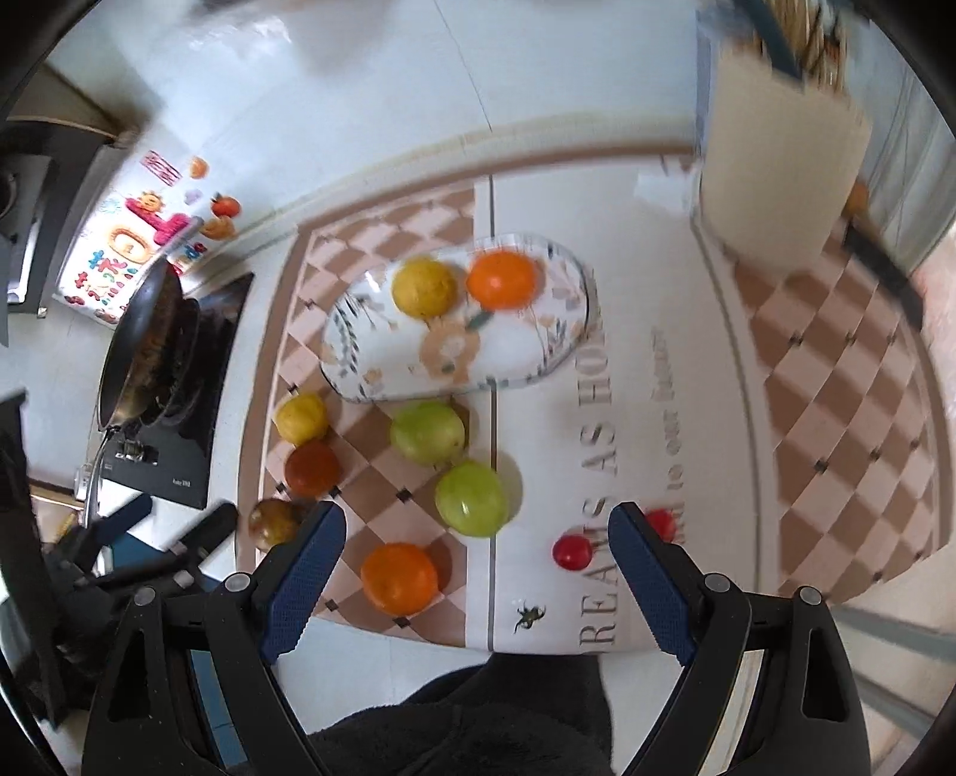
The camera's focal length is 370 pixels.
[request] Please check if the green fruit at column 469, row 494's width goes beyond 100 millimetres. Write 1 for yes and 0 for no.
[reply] 0
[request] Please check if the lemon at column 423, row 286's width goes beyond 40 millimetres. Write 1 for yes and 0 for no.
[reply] 1
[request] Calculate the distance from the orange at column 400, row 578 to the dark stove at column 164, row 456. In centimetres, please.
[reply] about 55.6 centimetres
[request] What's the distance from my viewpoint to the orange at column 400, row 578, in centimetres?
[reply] about 26.1 centimetres
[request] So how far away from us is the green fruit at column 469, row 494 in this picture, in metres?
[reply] about 0.264 metres
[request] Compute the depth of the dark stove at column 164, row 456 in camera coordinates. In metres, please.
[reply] about 0.488 metres
